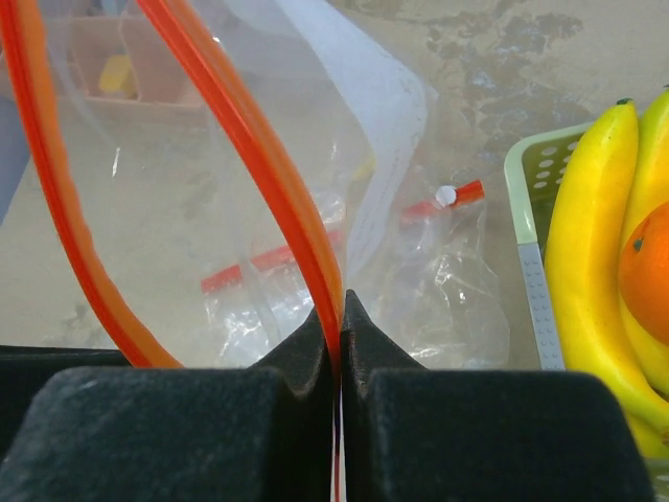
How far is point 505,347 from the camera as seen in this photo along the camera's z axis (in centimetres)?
29.6

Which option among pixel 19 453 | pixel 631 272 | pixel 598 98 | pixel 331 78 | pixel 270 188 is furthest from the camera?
pixel 331 78

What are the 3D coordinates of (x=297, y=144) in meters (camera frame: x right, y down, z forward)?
(-0.042, -0.106, 0.392)

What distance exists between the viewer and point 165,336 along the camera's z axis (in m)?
0.392

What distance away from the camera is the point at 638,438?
205 mm

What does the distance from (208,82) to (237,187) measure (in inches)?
13.43

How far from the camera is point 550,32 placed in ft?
1.126

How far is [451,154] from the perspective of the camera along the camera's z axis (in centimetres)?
34.5

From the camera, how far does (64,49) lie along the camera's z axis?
43.2 cm

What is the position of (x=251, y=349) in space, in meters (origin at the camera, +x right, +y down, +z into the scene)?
(-0.079, 0.082, 0.360)

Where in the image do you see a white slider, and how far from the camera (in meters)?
(447,196), 0.326 meters

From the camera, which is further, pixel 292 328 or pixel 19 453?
pixel 292 328

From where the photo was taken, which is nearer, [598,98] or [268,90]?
[598,98]

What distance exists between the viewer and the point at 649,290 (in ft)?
0.591

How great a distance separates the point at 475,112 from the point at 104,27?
1.221 ft

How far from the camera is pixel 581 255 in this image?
223mm

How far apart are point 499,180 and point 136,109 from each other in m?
0.376

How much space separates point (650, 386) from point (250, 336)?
0.936 feet
